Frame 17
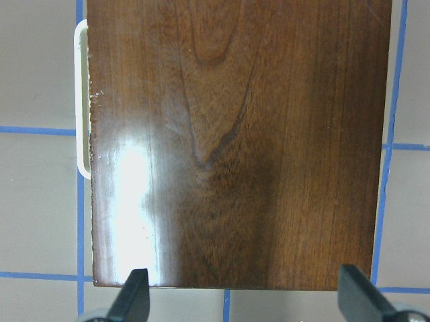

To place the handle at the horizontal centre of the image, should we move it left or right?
right

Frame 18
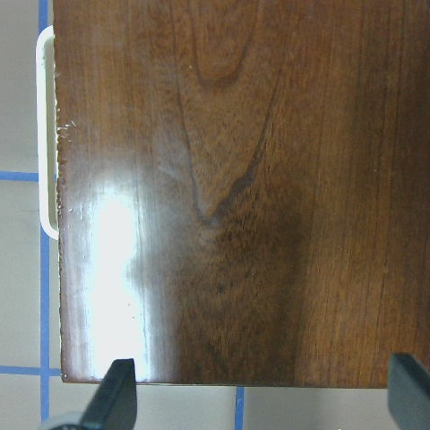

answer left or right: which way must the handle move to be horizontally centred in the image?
right

